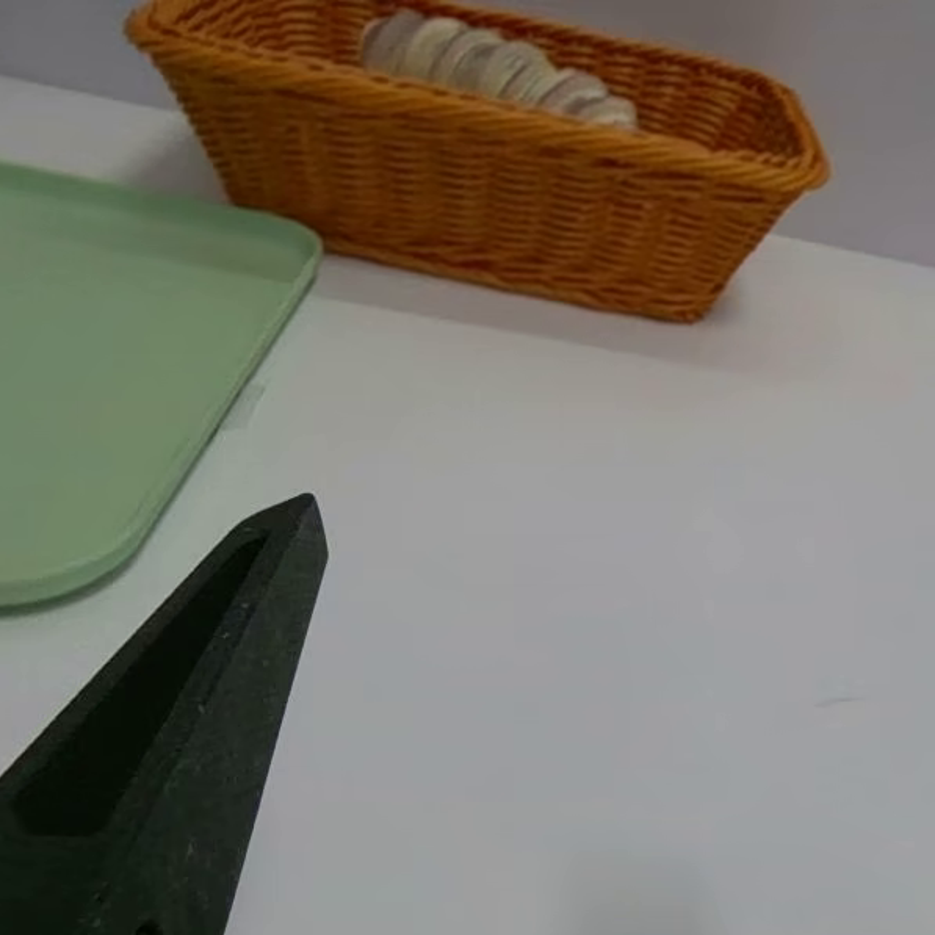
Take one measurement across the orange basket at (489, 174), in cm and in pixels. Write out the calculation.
True span ≈ 25.7 cm
Opposite edges: (163, 79), (787, 210)
Apparent span = √((787 − 163)² + (210 − 79)²) = 638 px
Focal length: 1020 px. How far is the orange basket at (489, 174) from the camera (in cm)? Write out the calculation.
Depth = focal length × true span / apparent span = 1020 × 25.7 / 638 = 41.1 cm
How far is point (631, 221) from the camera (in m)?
0.435
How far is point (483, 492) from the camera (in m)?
0.343
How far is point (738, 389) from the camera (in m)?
0.442
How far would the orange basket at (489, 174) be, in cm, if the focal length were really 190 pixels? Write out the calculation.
Depth = focal length × true span / apparent span = 190 × 25.7 / 638 = 7.7 cm
